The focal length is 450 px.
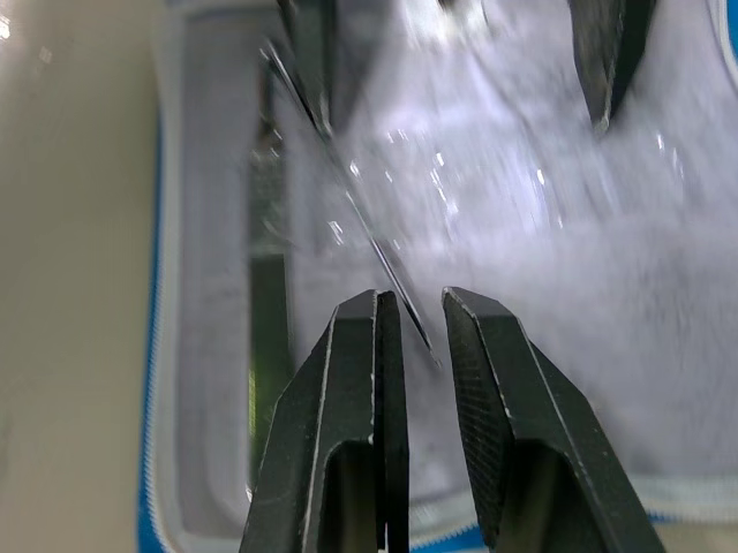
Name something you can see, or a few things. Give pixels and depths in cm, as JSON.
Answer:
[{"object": "thin silver rod-like instrument", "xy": [375, 249], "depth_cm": 12.1}]

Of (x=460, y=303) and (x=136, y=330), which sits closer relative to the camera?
(x=460, y=303)

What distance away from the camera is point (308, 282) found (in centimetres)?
12.0

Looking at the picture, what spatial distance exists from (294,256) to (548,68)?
0.315 ft

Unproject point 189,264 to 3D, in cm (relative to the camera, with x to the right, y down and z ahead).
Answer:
(-4.9, -0.2, 12.2)

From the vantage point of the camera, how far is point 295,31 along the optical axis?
0.397 feet

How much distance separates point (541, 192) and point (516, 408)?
0.266 feet

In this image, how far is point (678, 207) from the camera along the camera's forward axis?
0.397 ft

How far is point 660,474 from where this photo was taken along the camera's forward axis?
3.98 inches

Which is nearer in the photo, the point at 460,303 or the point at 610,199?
the point at 460,303

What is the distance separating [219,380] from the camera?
0.365ft

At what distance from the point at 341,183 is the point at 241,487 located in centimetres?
8.2

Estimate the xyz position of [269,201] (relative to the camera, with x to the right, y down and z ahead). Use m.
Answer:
(-0.029, -0.020, 0.128)

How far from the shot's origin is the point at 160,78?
141mm

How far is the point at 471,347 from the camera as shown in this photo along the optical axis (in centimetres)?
7.6

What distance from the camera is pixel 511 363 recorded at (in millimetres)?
67

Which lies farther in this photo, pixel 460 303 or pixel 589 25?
pixel 589 25

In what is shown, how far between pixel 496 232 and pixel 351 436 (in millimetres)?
81
